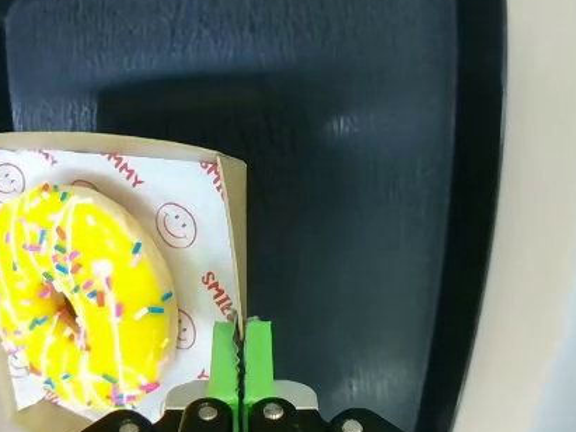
Between pixel (x=568, y=369) and pixel (x=339, y=331), the one lying at greater depth is pixel (x=568, y=369).
The distance of pixel (x=339, y=331) from pixel (x=328, y=183) is about 3.7 in.
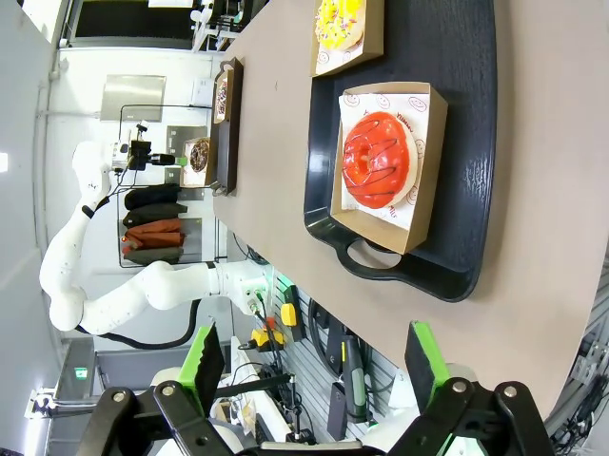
Between pixel (x=552, y=79) and the yellow donut located at (x=342, y=18), the one lying at greater depth is the yellow donut located at (x=342, y=18).
The distance of the yellow donut located at (x=342, y=18) from pixel (x=256, y=361) is about 43.0 in.
